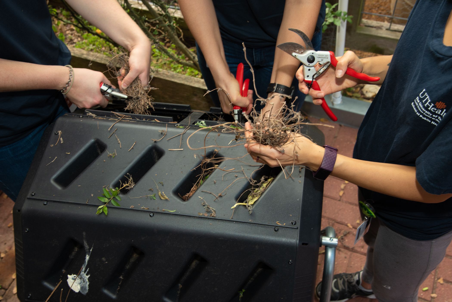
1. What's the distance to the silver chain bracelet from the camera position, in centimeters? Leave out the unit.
94.0
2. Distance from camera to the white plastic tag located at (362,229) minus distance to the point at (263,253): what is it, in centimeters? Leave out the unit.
12.9
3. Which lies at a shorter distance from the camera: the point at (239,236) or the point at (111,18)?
point at (239,236)
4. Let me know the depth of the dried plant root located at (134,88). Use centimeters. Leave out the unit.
101.8
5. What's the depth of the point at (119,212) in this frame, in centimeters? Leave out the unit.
82.5
